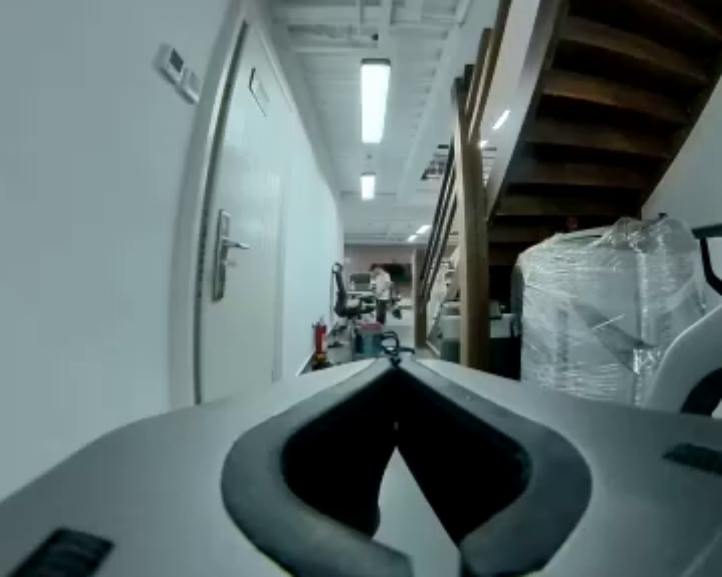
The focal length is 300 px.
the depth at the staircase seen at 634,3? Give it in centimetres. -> 73.7 cm
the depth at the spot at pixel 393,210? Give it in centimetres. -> 320.8 cm
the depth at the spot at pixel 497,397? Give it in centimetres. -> 7.8 cm
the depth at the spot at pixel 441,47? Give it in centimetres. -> 176.4 cm
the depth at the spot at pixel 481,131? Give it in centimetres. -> 190.5 cm
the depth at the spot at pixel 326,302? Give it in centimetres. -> 334.8 cm
